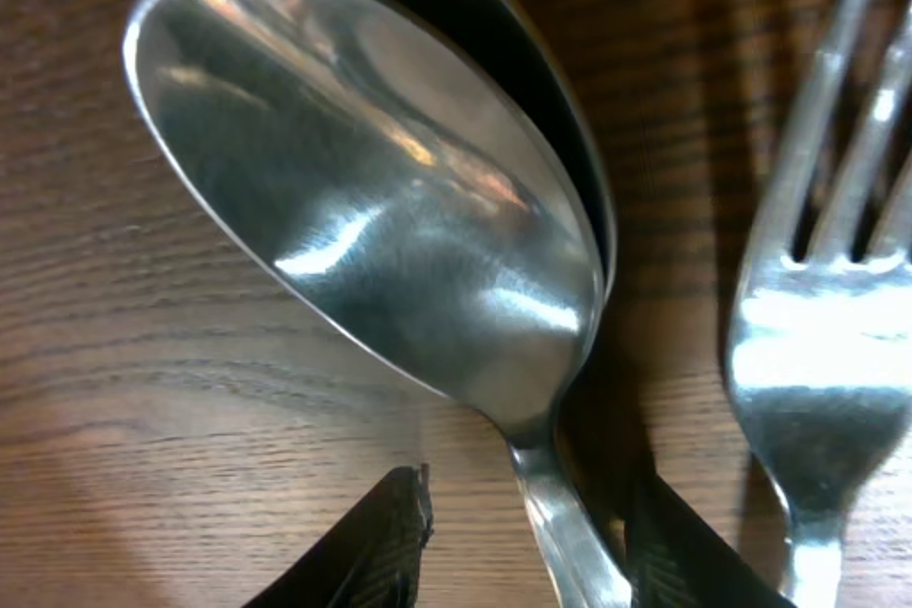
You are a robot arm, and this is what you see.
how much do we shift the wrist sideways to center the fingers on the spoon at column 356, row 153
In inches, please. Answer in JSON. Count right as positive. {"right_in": -0.8}
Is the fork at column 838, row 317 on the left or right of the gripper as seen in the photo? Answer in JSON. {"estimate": "right"}
